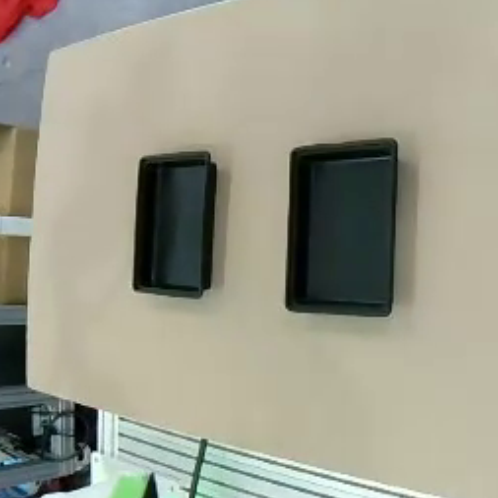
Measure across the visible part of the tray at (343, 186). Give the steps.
Actual size: about 12.4 cm
Edges: (290, 225), (394, 228)
Size in the image = sqrt((394 - 290)^2 + (228 - 225)^2) = 104 px
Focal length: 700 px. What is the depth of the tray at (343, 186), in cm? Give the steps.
Depth = focal length * actual size / size in the image = 700 * 12.4 / 104 = 83.5 cm
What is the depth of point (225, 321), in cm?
90.0
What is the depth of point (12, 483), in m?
2.15
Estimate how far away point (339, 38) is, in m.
0.80
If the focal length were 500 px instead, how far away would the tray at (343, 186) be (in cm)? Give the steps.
Depth = focal length * actual size / size in the image = 500 * 12.4 / 104 = 59.6 cm
